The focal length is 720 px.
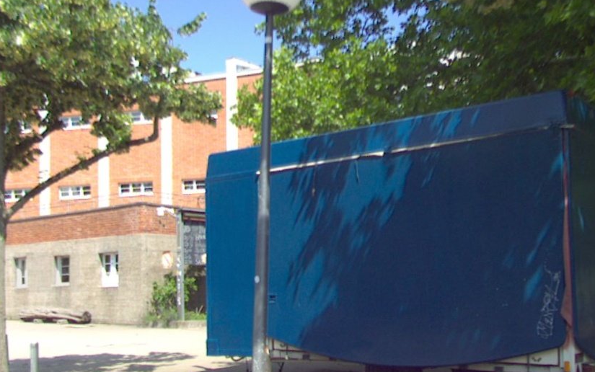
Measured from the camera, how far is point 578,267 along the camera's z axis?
6359mm

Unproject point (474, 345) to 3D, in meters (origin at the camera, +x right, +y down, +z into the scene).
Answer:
(1.71, 1.49, 6.83)

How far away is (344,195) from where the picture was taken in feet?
26.1

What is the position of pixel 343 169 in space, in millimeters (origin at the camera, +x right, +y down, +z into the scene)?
(511, -162, 7999)

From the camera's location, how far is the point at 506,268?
265 inches

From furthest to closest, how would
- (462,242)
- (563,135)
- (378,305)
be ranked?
(378,305)
(462,242)
(563,135)

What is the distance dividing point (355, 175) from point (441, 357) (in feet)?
6.98

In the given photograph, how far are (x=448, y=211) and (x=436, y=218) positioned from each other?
0.14 meters

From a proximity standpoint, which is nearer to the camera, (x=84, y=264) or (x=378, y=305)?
(x=378, y=305)

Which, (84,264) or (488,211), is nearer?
(488,211)

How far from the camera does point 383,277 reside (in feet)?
24.7

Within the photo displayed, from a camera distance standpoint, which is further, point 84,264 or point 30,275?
point 30,275

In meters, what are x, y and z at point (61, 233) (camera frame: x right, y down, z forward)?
(-9.06, 1.78, 27.40)

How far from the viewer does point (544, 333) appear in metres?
6.43

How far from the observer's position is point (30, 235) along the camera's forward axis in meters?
28.8

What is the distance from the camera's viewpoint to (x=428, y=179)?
734 cm

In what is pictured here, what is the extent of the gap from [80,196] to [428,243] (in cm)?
3010

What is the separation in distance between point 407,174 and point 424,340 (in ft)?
5.45

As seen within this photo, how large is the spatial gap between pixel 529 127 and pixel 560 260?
1.21 metres

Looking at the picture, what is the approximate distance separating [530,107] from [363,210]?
1.96m

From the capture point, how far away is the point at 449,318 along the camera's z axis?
7065 mm

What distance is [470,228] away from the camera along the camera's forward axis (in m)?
7.00

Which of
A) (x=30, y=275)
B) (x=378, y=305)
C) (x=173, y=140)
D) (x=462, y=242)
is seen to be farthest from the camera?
(x=173, y=140)
